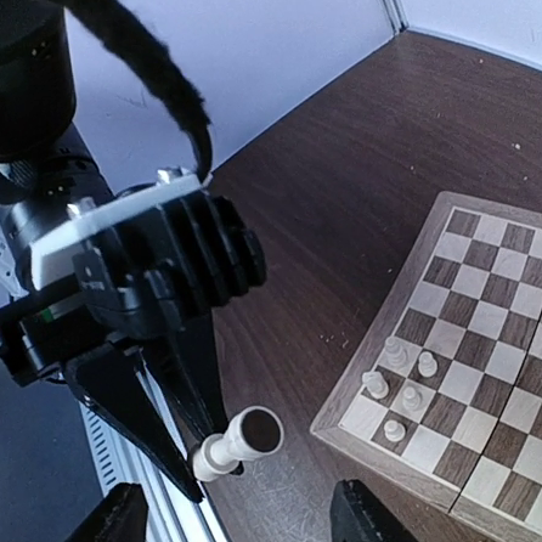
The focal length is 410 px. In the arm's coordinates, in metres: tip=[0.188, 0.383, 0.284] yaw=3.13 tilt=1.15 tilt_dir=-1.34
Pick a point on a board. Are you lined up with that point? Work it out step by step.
Board: at (502, 292)
Going straight down, the gripper lands at: (398, 528)
Offset right in the image ≈ 0.138 m
Offset up in the image ≈ 0.172 m
Image right, in the arm's axes = (cos(yaw), sin(yaw)) = (cos(3.13), sin(3.13)) = (-1.000, 0.012)
Image up, in the arm's axes = (-sin(yaw), cos(yaw)) = (-0.012, -1.000)
Move = offset right × image right + offset up × image up = 0.138 × (-1.000, 0.012) + 0.172 × (-0.012, -1.000) = (-0.140, -0.170) m
New position = tip + move = (0.188, 0.383) + (-0.140, -0.170) = (0.048, 0.213) m
Length of the move = √((-0.140)² + (-0.170)²) = 0.220 m
Lined up (within 0.02 m)? 0.220 ≥ 0.02, so no
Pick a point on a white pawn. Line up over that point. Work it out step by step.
White pawn: at (373, 380)
Going straight down, the gripper lands at: (398, 528)
Offset right in the image ≈ 0.008 m (as if seen from straight overhead; perspective puts the point's pixel left of the landing spot)
Offset up in the image ≈ 0.113 m
Image right, in the arm's axes = (cos(yaw), sin(yaw)) = (cos(3.13), sin(3.13)) = (-1.000, 0.012)
Image up, in the arm's axes = (-sin(yaw), cos(yaw)) = (-0.012, -1.000)
Move = offset right × image right + offset up × image up = 0.008 × (-1.000, 0.012) + 0.113 × (-0.012, -1.000) = (-0.009, -0.113) m
New position = tip + move = (0.188, 0.383) + (-0.009, -0.113) = (0.179, 0.270) m
Length of the move = √((-0.009)² + (-0.113)²) = 0.113 m
Lined up before moving (within 0.02 m)? 0.113 ≥ 0.02, so no
